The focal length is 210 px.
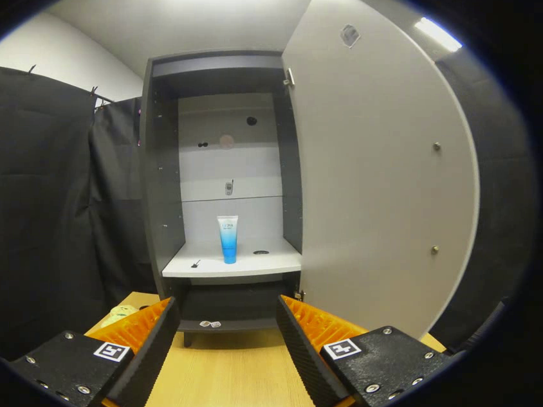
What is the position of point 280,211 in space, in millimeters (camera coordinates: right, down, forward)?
(32, 33, 745)

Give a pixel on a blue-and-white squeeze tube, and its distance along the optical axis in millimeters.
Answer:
(228, 238), 496 millimeters

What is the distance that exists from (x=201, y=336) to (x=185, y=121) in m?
0.843

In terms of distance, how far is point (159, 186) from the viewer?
1.600 ft

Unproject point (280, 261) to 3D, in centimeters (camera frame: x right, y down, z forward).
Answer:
(2.8, 17.0, 52.6)

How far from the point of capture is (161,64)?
41.6 centimetres

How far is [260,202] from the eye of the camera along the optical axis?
73.0cm

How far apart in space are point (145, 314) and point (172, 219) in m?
0.525

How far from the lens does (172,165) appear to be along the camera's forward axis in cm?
59.4

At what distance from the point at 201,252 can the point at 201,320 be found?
0.240m

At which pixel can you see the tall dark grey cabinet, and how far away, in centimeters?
[161,184], 49.9 centimeters

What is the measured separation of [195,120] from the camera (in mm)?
662

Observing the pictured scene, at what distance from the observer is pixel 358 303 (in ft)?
0.952

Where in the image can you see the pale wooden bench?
(231, 383)

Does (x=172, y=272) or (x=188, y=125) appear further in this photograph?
(x=188, y=125)

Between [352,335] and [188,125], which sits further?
[188,125]

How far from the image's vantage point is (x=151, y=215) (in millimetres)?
427

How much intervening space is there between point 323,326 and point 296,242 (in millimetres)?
503

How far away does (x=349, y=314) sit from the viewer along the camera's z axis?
30.7cm

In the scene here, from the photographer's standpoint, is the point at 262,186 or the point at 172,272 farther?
the point at 262,186
